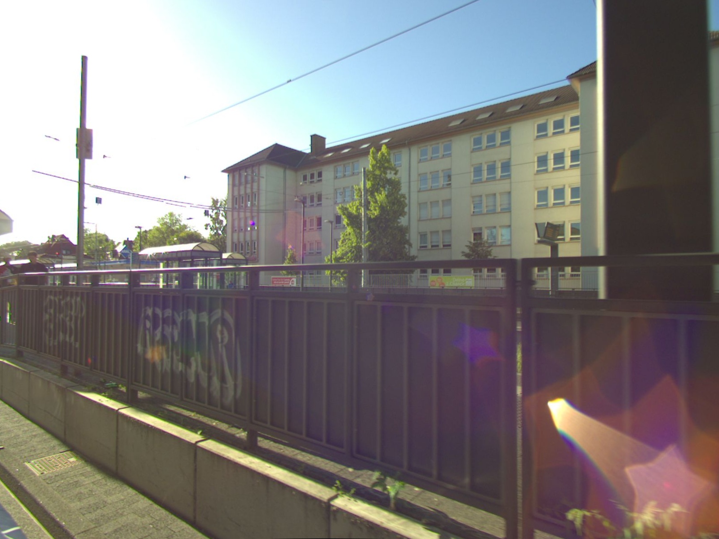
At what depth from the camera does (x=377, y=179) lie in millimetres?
45492

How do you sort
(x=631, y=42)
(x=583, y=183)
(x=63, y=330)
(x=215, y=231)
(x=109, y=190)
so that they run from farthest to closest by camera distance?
(x=215, y=231), (x=583, y=183), (x=109, y=190), (x=63, y=330), (x=631, y=42)

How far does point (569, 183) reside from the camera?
42.1 metres

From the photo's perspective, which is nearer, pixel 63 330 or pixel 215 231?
pixel 63 330

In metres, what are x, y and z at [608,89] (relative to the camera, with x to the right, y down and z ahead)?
(0.86, -0.60, 1.60)

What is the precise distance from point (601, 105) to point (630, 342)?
30.1ft

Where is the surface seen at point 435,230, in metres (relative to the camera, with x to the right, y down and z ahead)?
(8.30, -4.22, 50.12)

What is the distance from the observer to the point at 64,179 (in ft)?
71.5

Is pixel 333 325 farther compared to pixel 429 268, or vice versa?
pixel 429 268

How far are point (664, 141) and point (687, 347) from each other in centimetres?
915

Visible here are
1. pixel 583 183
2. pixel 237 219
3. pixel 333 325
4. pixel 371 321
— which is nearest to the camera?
pixel 371 321

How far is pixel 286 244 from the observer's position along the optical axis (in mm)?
62316

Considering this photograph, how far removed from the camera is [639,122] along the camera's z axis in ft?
4.92

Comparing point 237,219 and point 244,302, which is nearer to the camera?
point 244,302

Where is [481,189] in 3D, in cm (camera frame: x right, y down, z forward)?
(1253, -801, 4702)

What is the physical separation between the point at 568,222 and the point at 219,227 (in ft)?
165

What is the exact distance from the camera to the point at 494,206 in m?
46.4

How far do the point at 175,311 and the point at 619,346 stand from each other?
1717 centimetres

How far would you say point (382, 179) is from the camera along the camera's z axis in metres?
45.1

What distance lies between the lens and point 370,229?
142 feet

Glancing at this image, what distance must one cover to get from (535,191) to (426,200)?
11575 mm

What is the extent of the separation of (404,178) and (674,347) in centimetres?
4523

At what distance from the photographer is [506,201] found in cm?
4570
